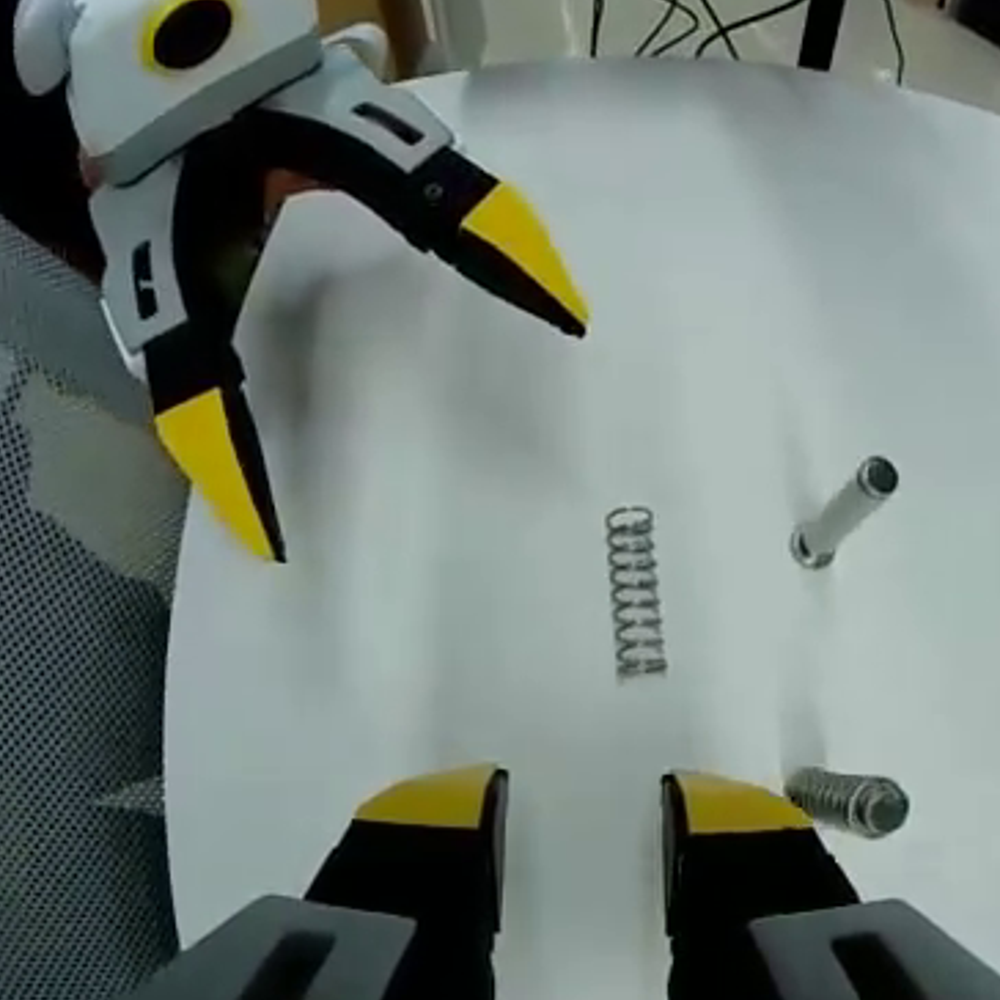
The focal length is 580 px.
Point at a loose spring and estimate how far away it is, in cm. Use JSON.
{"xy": [635, 586], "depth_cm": 18.9}
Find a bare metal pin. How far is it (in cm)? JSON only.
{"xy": [844, 515], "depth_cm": 15.3}
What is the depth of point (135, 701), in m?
0.191
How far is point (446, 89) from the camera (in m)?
0.328
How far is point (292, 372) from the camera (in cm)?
23.2
